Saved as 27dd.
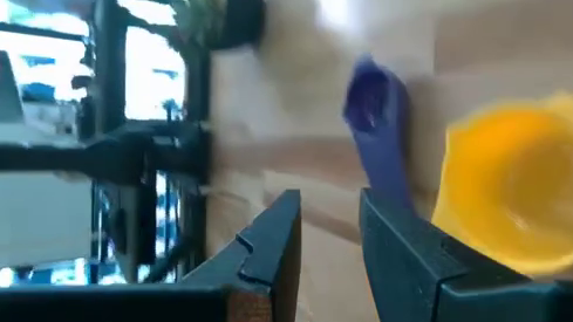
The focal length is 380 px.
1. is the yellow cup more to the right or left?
Right
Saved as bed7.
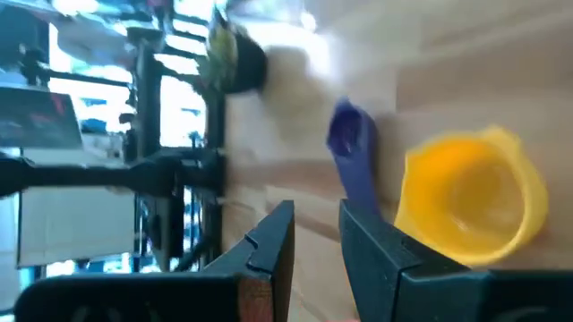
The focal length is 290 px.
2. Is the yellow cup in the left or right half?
Right
